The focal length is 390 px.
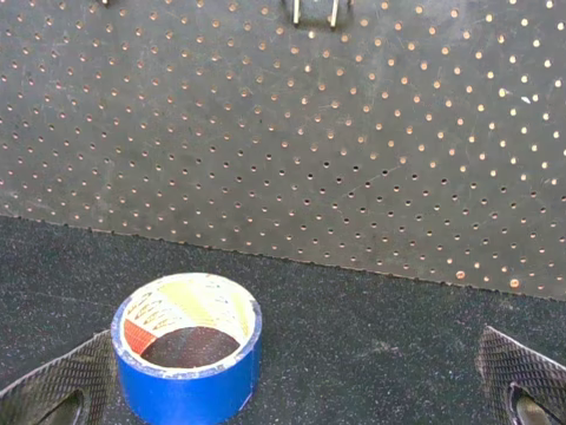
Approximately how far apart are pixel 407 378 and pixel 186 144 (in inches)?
10.44

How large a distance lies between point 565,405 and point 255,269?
0.31 m

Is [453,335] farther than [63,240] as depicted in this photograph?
No

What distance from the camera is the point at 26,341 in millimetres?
282

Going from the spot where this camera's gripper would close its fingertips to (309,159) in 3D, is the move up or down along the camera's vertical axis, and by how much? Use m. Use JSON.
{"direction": "up", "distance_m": 0.078}

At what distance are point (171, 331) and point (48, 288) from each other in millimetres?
120

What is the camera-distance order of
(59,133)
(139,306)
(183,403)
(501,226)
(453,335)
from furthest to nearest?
(59,133) > (501,226) > (453,335) > (139,306) > (183,403)

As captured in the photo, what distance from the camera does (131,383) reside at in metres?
0.22

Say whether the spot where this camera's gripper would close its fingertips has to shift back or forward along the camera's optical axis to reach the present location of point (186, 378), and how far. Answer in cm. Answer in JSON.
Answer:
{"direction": "forward", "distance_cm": 10.9}

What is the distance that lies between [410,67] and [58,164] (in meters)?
0.34

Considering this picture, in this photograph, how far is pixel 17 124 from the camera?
372 mm

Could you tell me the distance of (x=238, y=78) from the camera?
32.0cm

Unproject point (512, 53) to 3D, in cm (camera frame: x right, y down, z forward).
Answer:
(16.9, -11.7, 27.8)

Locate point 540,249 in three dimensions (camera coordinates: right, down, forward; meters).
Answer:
(0.234, 0.034, 0.340)

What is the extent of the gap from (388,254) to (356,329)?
88 millimetres

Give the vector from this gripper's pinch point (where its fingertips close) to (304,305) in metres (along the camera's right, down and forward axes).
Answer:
(0.015, 0.048, 0.233)

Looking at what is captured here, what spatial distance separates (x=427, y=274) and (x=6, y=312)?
36.0 cm

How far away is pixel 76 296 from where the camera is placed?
32.4cm

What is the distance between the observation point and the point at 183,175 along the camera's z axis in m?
0.37

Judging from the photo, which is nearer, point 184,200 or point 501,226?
point 501,226

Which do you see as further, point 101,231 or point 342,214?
point 101,231

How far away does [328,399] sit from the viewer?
256 mm

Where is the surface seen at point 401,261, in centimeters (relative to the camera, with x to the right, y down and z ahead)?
(11.4, 4.7, 36.7)

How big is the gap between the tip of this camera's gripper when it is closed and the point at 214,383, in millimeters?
140

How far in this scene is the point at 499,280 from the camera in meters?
0.36

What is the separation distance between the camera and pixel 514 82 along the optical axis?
0.29 meters

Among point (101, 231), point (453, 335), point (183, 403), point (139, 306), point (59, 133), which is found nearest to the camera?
point (183, 403)
